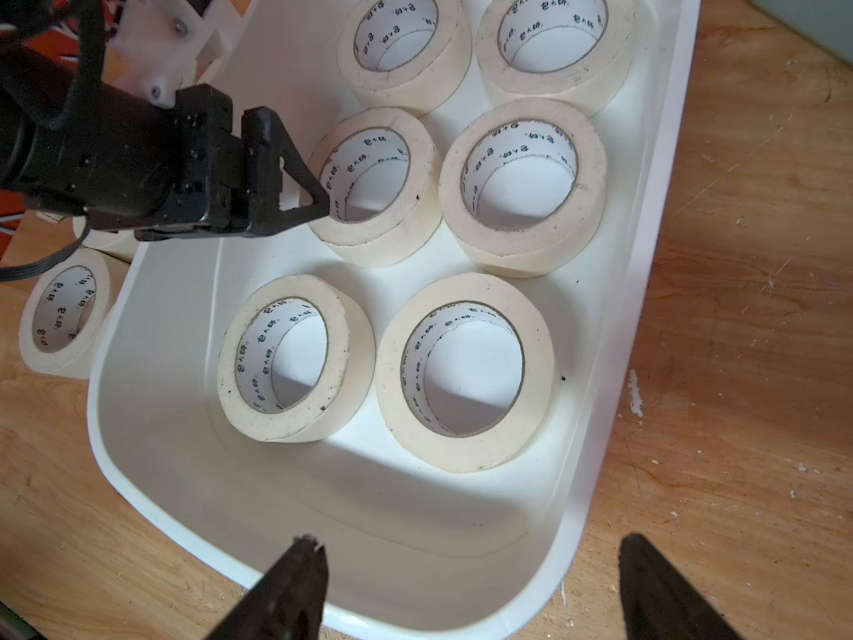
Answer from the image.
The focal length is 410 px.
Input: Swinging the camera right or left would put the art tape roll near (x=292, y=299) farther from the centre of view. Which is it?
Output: right
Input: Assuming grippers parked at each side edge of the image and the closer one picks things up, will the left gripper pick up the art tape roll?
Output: yes
